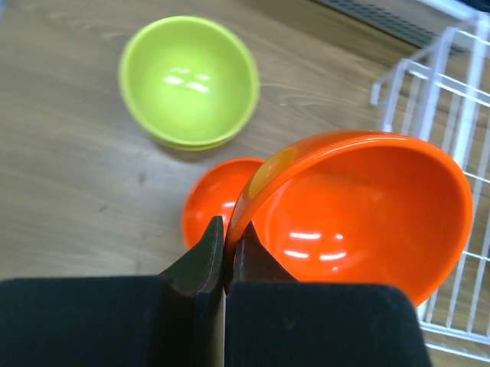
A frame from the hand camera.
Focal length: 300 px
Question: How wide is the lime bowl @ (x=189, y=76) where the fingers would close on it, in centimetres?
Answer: About 11.2 cm.

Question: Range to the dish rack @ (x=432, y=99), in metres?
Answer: It's 0.244 m away.

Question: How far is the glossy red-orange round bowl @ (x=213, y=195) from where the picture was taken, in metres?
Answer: I'd estimate 0.277 m.

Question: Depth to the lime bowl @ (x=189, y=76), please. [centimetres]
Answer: Somewhere near 27.7 cm.

